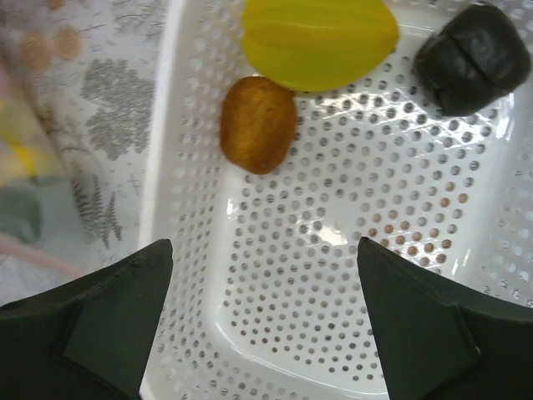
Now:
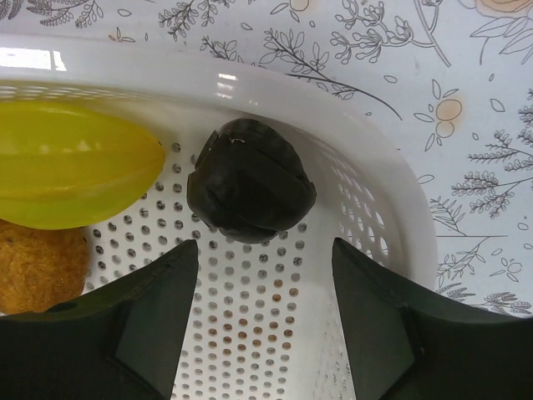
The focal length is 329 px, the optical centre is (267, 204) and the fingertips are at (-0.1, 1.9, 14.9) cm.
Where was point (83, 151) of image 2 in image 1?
[356, 11]
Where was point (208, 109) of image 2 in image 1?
[431, 12]
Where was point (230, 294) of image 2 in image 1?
[406, 178]
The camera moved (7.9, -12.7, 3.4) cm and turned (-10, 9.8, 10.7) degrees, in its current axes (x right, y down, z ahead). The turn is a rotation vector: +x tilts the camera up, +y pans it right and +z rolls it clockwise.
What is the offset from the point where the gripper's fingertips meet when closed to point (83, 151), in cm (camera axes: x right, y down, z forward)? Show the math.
In image 1: (356, 11)
Lens distortion: small
With the camera's turn undone = (356, 11) rotated by (10, -9.8, -10.7) degrees = (259, -80)
Shift in y = -80 - 151 = -231 px
Pixels from centre = -80 - 204 = -284 px
Depth = (focal length × move down - pixels from centre × move ahead) / shift = (329 × (-12.7) - (-284) × 3.4) / (-231) = (-4178.3 - (-965.6)) / (-231) = -3212.7 / (-231) = 13.9 cm
Right of the camera = (x - centre x) × depth / focal length = (83 - 267) × 13.9 / 329 = -7.8 cm
Down from the camera = (y - centre y) × depth / focal length = (151 - 204) × 13.9 / 329 = -2.2 cm
Offset = (right, down, depth) - fingertips = (-7.8, -2.2, 13.9) - (-0.1, 1.9, 14.9) = (-7.7, -4.1, -1.0) cm
Is that point where the fingertips would close? no
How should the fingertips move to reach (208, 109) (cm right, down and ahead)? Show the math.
In image 1: (431, 12)
Lens distortion: small
With the camera's turn undone = (431, 12) rotated by (10, -9.8, -10.7) degrees = (337, -84)
Shift in y = -84 - 109 = -193 px
Pixels from centre = -84 - 204 = -288 px
Depth = (focal length × move down - pixels from centre × move ahead) / shift = (329 × (-12.7) - (-288) × 3.4) / (-193) = (-4178.3 - (-979.2)) / (-193) = -3199.1 / (-193) = 16.6 cm
Right of the camera = (x - centre x) × depth / focal length = (208 - 267) × 16.6 / 329 = -3.0 cm
Down from the camera = (y - centre y) × depth / focal length = (109 - 204) × 16.6 / 329 = -4.8 cm
Offset = (right, down, depth) - fingertips = (-3.0, -4.8, 16.6) - (-0.1, 1.9, 14.9) = (-2.9, -6.7, 1.7) cm
Is that point where the fingertips would close? no
